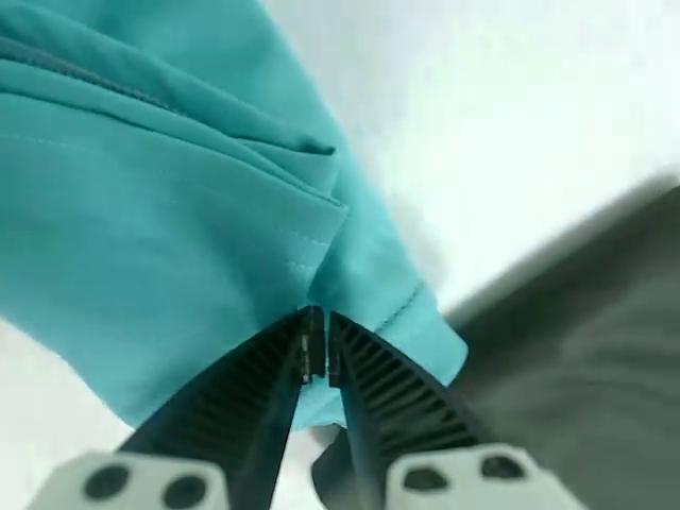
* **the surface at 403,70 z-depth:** 13.7 centimeters
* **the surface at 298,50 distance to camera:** 13.3 centimeters
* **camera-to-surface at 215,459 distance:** 8.0 centimeters
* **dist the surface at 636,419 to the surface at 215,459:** 14.8 centimeters
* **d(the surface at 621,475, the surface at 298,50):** 17.9 centimeters
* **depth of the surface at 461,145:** 14.5 centimeters
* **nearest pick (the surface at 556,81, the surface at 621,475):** the surface at 556,81
